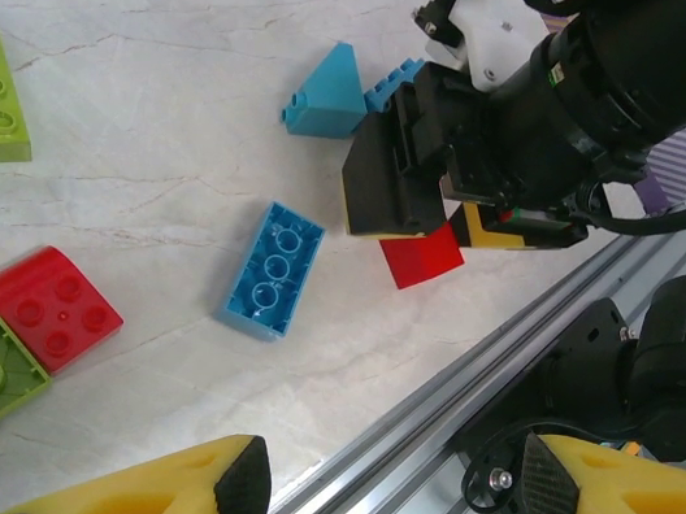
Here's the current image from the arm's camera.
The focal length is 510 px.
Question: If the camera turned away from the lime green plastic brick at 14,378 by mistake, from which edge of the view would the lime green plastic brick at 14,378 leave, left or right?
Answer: Left

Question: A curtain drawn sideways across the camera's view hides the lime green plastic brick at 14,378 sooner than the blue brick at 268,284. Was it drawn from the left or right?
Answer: Left

